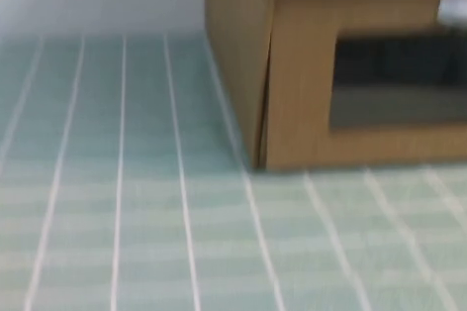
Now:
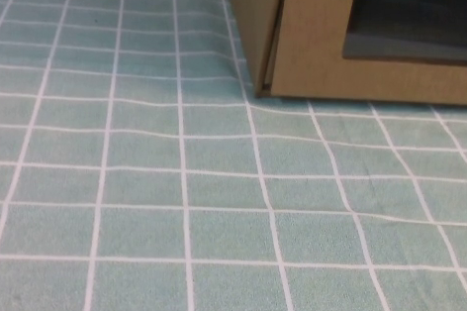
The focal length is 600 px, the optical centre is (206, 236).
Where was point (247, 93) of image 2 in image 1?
[246, 168]
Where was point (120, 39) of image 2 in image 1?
[123, 129]
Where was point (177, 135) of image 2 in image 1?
[182, 216]
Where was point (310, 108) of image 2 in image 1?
[306, 177]
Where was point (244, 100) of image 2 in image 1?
[243, 175]
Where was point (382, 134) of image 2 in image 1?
[374, 200]
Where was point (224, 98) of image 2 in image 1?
[223, 176]
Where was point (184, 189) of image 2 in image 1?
[192, 269]
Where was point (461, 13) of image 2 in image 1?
[437, 79]
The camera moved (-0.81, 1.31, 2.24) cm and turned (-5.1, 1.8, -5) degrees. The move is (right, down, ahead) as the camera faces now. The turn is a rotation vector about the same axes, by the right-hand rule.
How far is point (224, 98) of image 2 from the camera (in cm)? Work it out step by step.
In image 1: (223, 176)
Lens distortion: small
Without the rotation = (223, 176) rotated by (5.1, -1.8, 5) degrees = (212, 122)
Disparity in y = 122 − 98 = 24 px
Pixels from centre = 122 − 236 = -114 px
Depth = (focal length × move down − pixels from centre × move ahead) ÷ disparity = (600 × 1.31 − (-114) × 2.24) ÷ 24 = (786 − (-255.36)) ÷ 24 = 1041.36 ÷ 24 = 43.4 cm
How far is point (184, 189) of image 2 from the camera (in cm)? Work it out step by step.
In image 1: (192, 269)
Lens distortion: small
Without the rotation = (192, 269) rotated by (5.1, -1.8, 5) degrees = (173, 213)
Disparity in y = 213 − 189 = 24 px
Pixels from centre = 213 − 236 = -23 px
Depth = (focal length × move down − pixels from centre × move ahead) ÷ disparity = (600 × 1.31 − (-23) × 2.24) ÷ 24 = (786 − (-51.52)) ÷ 24 = 837.52 ÷ 24 = 34.9 cm
